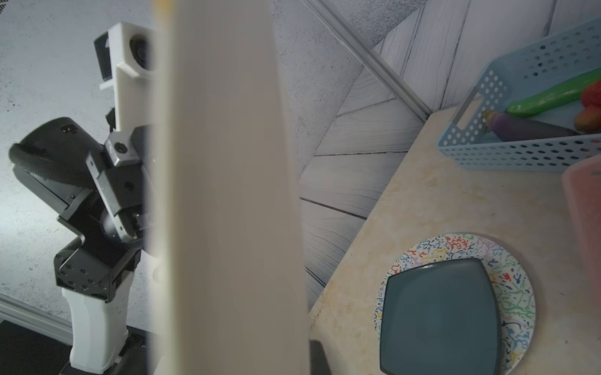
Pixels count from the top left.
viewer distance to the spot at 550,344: 11.0 in
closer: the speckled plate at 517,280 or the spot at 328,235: the speckled plate at 517,280
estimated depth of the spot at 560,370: 10.4 in
